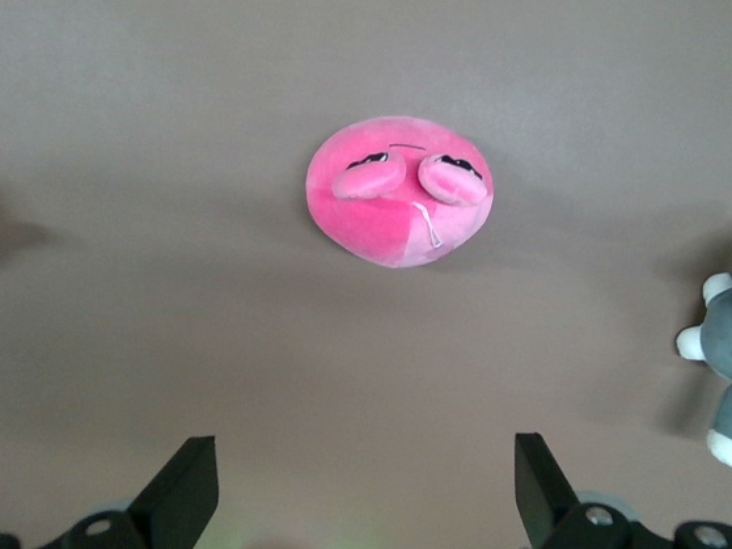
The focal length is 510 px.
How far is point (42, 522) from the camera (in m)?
0.691
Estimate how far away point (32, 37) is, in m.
0.567
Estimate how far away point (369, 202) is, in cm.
47.2
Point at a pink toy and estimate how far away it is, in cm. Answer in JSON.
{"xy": [400, 191], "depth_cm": 46.3}
